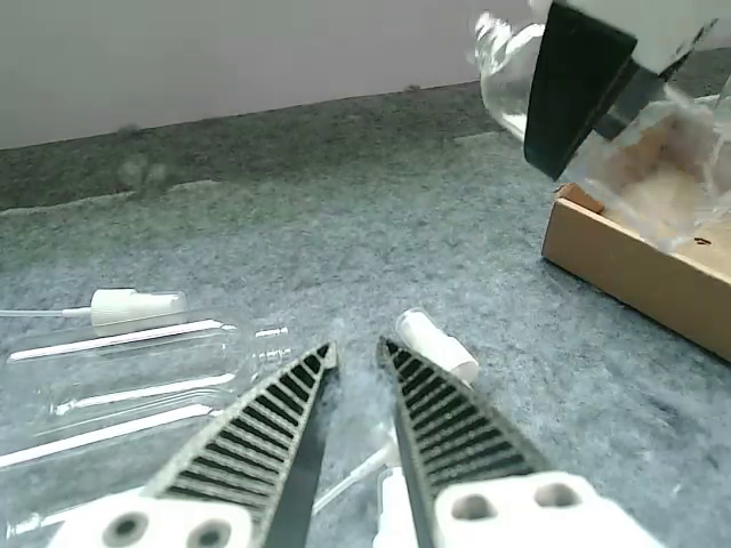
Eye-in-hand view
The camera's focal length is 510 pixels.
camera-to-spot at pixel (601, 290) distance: 28 cm.
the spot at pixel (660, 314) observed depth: 26 cm.
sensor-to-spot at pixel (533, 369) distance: 24 cm.
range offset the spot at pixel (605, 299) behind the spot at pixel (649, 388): 4 cm.
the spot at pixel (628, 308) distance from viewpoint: 27 cm.
